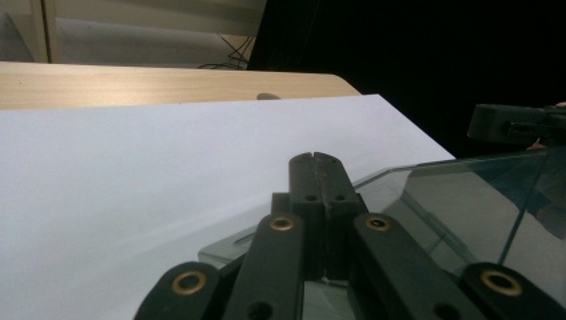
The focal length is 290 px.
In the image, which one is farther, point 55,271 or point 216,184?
point 216,184

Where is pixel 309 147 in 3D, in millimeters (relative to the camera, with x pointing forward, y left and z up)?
(330, -29, 14)

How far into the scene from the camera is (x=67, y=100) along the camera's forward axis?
26.5 centimetres

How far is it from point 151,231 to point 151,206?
0.020 meters

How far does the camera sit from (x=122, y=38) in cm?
164.6

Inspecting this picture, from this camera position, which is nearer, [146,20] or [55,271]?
[55,271]

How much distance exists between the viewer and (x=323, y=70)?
1.307m

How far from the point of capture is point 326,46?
127.1 cm

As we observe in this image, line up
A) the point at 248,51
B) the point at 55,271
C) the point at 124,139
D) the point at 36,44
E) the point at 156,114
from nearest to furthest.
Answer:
the point at 55,271, the point at 124,139, the point at 156,114, the point at 36,44, the point at 248,51

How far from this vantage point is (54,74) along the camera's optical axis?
0.282 m

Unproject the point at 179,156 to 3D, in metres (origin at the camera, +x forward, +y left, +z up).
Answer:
(0.241, 0.086, 0.003)

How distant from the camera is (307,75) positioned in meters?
0.551

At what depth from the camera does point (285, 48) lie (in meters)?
1.355

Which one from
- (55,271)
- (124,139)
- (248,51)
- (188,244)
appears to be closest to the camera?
(55,271)

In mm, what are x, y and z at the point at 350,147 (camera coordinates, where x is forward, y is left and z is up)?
(369, -86, 16)

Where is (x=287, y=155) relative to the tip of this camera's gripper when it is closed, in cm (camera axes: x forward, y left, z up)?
(18.9, 0.5, 1.2)

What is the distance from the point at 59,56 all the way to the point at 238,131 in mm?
1362

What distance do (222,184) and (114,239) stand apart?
0.087m

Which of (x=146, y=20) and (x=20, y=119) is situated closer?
(x=20, y=119)

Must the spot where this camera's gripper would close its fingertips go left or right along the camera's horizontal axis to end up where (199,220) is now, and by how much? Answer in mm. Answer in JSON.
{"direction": "left", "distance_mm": 69}

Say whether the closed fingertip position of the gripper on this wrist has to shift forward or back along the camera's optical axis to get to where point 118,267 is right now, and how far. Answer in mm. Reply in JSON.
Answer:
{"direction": "forward", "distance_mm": 49}

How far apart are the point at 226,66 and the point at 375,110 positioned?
1565mm

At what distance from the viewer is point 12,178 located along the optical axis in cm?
17.4

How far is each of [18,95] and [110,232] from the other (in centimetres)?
17.5

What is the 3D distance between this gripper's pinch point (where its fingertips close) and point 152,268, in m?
0.117

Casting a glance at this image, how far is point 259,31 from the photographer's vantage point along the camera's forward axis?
4.211 feet

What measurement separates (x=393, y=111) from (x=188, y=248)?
1.488 ft
